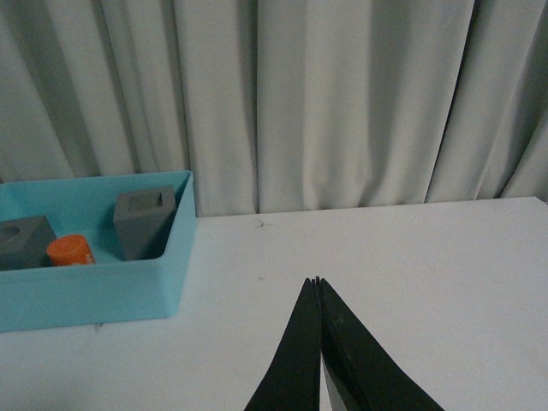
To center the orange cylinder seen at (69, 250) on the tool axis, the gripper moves 27.5 cm to the left and 19.6 cm down.
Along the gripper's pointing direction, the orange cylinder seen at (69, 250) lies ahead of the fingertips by 27.7 cm.
